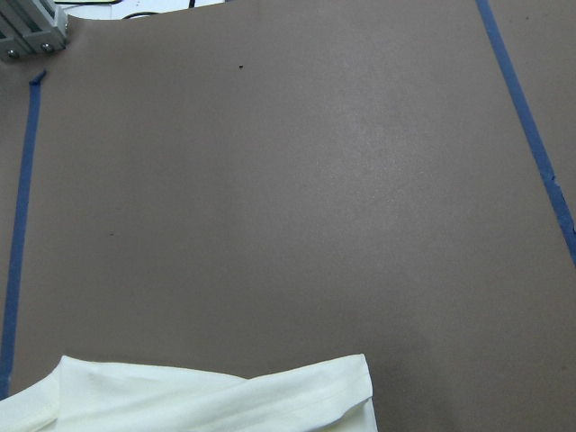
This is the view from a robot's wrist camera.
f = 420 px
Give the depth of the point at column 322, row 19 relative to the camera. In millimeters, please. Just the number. 371
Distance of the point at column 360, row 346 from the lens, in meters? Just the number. 0.271
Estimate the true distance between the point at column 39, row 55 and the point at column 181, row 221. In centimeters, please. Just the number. 22.5
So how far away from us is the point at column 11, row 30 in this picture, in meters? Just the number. 0.353
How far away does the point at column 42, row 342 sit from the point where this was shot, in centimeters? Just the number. 29.0
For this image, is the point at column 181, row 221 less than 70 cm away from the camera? Yes.
